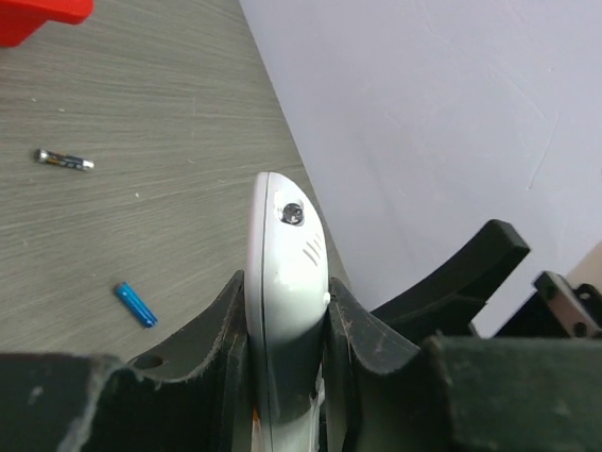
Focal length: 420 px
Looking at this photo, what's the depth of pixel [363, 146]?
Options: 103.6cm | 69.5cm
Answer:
69.5cm
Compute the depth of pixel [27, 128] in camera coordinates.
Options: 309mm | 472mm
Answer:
309mm
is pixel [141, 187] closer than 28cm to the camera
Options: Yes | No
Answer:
No
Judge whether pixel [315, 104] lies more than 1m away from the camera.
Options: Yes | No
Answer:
No
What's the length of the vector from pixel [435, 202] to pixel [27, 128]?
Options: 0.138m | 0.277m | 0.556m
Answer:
0.556m
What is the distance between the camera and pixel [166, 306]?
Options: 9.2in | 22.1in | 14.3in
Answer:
14.3in
